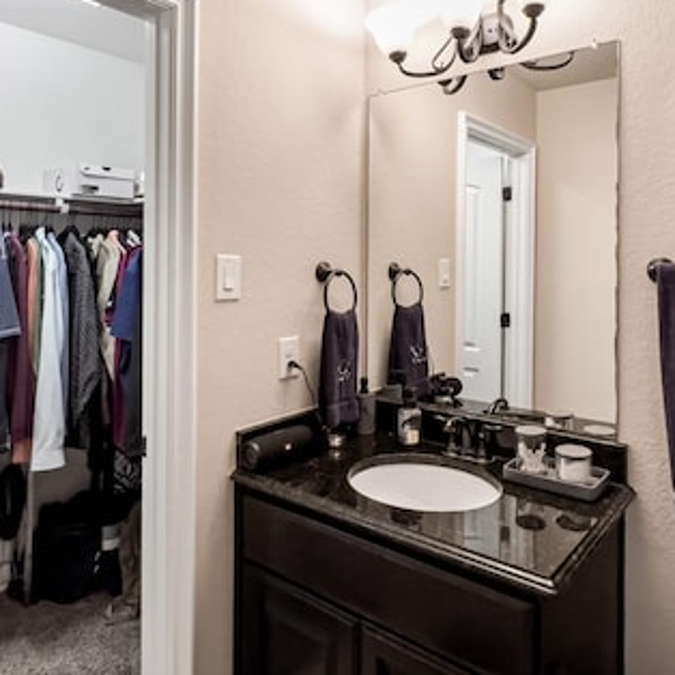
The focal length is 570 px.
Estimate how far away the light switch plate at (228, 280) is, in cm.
152.9
